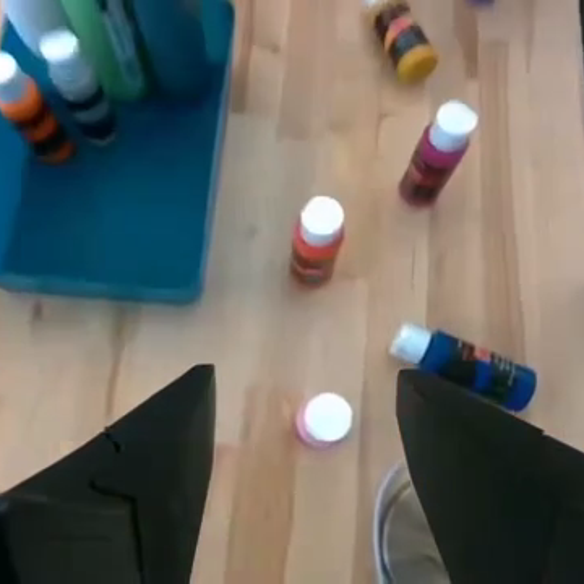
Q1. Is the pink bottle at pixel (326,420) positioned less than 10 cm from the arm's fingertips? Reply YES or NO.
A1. NO

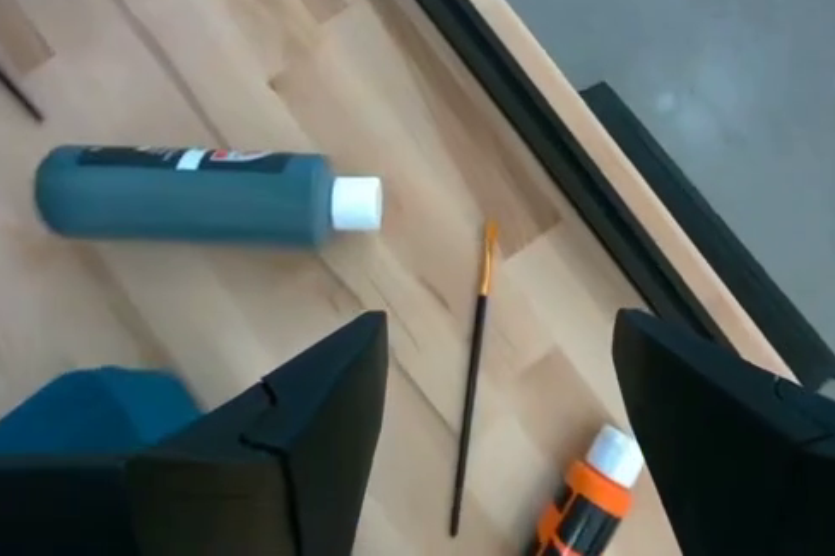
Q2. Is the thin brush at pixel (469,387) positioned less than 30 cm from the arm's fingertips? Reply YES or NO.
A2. YES

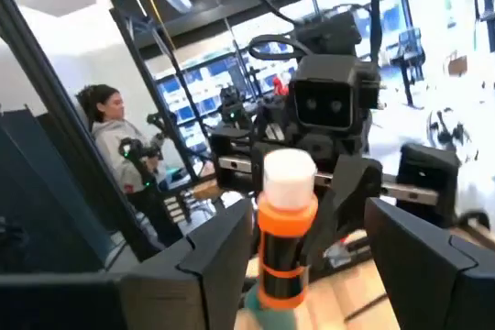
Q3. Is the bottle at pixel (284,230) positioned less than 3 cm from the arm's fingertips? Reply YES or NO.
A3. NO

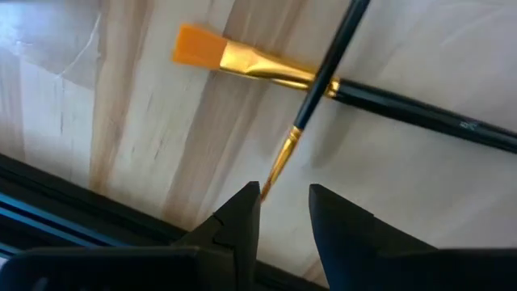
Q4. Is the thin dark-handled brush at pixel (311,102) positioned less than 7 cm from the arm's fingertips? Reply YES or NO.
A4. YES

